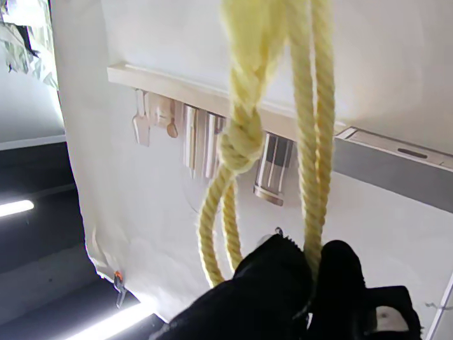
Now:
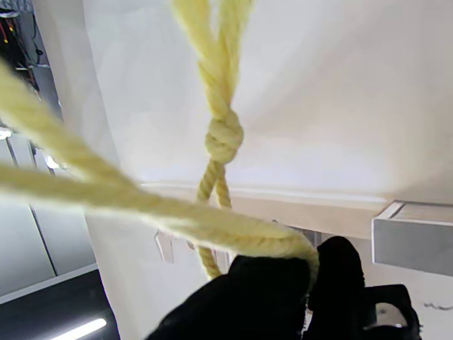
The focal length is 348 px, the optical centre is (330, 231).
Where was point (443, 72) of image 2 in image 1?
[400, 43]
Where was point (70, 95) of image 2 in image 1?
out of view
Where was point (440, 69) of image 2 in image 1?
[398, 40]
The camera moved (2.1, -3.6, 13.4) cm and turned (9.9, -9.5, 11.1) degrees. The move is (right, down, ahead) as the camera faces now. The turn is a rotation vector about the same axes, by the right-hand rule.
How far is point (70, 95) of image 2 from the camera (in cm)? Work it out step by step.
Same point in image 1: out of view, so can't triangulate
Estimated depth ~ 52.6 cm
